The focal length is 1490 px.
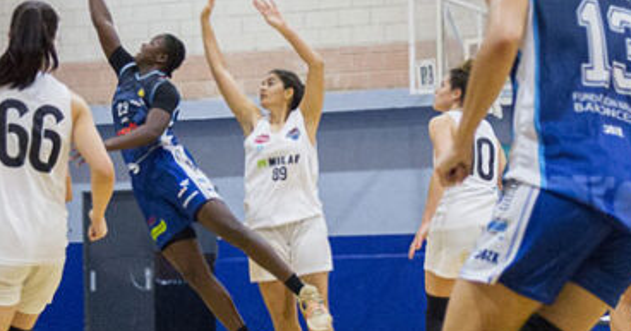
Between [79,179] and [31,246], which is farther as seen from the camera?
[79,179]

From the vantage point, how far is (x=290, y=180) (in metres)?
8.09

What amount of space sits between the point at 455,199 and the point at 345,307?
978cm

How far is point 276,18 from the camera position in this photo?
819 cm

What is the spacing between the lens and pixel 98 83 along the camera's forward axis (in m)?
18.9

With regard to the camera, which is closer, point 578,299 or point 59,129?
point 578,299

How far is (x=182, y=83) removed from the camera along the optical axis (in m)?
18.6

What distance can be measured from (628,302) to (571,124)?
3.60 meters

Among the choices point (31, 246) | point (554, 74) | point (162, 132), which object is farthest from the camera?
point (162, 132)

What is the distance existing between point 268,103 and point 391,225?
9.57 meters

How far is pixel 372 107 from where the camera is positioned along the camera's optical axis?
57.6ft

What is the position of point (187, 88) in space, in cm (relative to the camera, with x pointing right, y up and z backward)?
(-160, 97, -1862)

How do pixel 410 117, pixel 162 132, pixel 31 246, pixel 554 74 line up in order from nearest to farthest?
pixel 554 74, pixel 31 246, pixel 162 132, pixel 410 117

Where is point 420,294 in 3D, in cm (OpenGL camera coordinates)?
(121, -148, -1726)

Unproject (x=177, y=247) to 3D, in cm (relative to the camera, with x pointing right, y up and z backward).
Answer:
(-76, -45, -818)

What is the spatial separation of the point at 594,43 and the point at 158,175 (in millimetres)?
4563

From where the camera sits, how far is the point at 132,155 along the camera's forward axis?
816 centimetres

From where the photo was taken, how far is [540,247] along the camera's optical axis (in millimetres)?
3690

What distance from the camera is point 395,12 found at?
58.2 ft

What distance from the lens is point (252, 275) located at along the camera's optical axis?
7.89m

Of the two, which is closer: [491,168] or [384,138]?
[491,168]

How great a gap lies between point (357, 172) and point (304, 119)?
9.49 meters

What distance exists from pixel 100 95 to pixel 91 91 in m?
0.15
